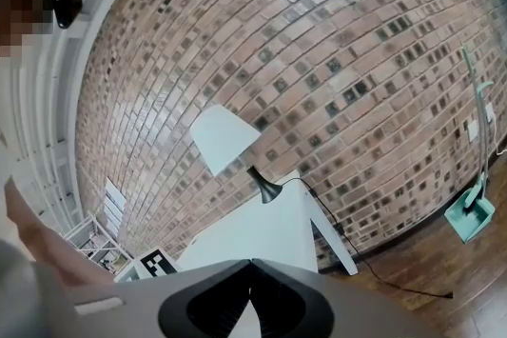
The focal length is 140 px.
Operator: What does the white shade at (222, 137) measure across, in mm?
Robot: It measures about 168mm.
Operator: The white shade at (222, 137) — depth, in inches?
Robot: Around 15.5in.
